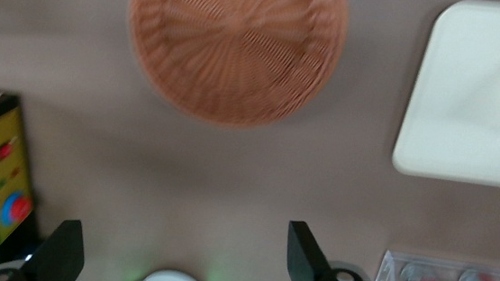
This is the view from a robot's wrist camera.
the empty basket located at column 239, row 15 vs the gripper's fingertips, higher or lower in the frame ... higher
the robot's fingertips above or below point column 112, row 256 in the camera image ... above
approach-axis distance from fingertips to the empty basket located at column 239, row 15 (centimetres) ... 37.8
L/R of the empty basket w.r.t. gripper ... right
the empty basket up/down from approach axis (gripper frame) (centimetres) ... up 13.7
